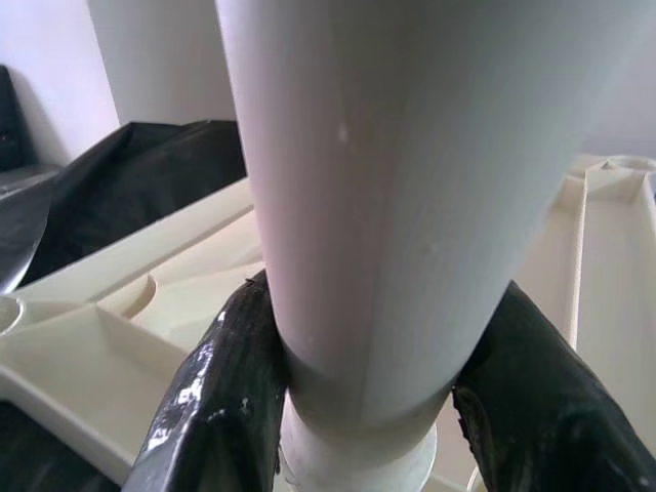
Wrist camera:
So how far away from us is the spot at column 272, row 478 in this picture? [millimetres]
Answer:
61 mm from the camera.
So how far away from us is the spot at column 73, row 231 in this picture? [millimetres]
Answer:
367 mm from the camera.
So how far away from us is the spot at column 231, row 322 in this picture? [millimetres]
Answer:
67 mm from the camera.
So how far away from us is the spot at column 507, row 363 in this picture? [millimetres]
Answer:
61 mm from the camera.
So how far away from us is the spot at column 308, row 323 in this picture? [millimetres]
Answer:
61 mm from the camera.
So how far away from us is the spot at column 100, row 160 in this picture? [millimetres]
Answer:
495 mm from the camera.
